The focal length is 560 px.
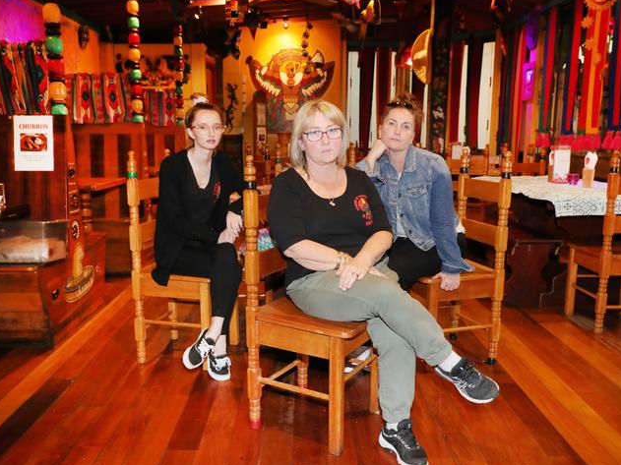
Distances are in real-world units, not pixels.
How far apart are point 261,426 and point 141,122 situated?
3474 millimetres

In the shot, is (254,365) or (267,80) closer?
(254,365)

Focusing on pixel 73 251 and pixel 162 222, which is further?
pixel 73 251

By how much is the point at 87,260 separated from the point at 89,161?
162 centimetres

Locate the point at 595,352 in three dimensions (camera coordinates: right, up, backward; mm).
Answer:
(1540, -648, -3028)

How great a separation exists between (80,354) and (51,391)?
17.7 inches

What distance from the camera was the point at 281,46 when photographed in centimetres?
1105

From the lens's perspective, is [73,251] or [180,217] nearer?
[180,217]

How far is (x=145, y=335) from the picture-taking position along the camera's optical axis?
2849 mm

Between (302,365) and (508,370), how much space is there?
1.07 metres

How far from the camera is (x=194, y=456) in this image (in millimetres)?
2017

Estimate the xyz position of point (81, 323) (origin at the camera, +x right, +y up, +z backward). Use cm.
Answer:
(-140, -56, -340)

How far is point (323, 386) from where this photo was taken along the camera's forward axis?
2.59 m

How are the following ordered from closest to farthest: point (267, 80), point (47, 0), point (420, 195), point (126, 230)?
point (420, 195), point (47, 0), point (126, 230), point (267, 80)

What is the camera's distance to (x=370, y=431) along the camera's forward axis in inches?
86.9

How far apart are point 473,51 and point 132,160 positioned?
9.15 meters

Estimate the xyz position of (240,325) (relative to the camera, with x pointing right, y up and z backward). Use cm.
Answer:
(-43, -58, -346)

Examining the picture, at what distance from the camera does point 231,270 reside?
270cm

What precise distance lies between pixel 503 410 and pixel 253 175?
4.76 feet

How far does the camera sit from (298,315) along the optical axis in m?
2.06

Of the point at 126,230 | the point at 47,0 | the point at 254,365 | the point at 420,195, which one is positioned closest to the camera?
the point at 254,365

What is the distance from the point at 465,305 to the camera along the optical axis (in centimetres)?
391

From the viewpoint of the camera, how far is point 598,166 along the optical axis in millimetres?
5769
